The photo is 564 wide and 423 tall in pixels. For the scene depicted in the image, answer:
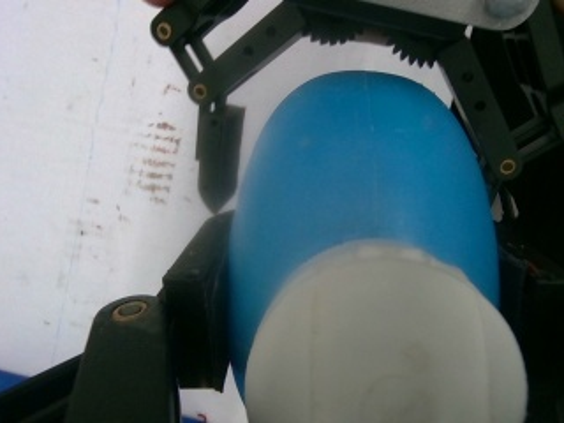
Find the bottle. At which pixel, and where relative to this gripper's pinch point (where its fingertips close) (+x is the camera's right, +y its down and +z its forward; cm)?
(360, 177), offset (-0.4, -1.4, -4.3)

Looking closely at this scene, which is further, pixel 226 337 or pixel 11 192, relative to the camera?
pixel 11 192

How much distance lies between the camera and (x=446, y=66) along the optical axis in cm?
11.9

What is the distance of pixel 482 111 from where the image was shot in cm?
12.1

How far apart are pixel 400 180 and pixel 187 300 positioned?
0.153 feet

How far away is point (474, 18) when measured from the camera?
105 mm

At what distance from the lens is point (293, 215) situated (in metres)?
0.072

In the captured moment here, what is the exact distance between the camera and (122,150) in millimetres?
354

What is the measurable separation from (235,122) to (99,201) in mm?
253

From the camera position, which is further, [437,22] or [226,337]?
[437,22]

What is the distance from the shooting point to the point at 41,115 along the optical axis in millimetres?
358

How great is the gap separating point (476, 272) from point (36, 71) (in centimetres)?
40.6

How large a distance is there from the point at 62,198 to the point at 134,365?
13.89 inches

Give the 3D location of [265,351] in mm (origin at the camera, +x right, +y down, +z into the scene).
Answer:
(-2, 22, 59)

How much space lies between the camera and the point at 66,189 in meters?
0.362

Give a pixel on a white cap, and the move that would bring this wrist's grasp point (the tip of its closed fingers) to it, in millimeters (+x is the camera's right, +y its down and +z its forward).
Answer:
(378, 348), offset (-4, 12, -59)

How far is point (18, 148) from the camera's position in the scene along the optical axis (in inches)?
14.28

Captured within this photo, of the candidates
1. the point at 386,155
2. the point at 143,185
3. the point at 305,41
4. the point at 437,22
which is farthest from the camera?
the point at 143,185

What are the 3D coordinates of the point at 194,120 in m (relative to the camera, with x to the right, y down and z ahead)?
(-0.076, -0.080, 0.345)
